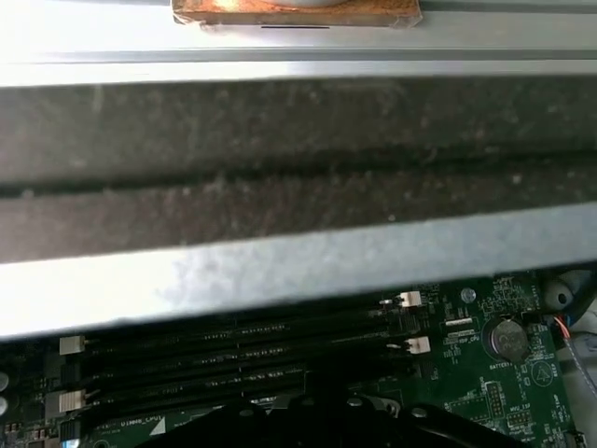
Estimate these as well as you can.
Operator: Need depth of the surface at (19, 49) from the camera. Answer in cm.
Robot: 20.3 cm.
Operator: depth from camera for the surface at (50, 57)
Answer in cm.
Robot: 20.5 cm.
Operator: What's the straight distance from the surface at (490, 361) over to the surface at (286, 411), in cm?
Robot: 13.2 cm.
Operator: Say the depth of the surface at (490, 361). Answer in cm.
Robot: 18.5 cm.
